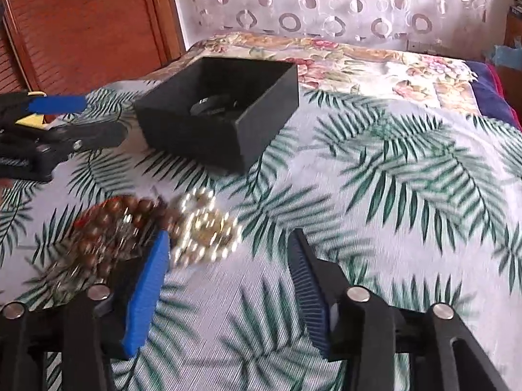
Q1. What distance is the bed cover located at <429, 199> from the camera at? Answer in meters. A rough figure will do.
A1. Roughly 0.20 m.

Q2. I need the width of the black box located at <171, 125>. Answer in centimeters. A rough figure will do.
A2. Around 16 cm across.

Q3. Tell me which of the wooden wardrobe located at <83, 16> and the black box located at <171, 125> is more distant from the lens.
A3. The wooden wardrobe is further away.

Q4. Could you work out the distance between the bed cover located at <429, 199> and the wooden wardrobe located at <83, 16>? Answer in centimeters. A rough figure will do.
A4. I get 120 cm.

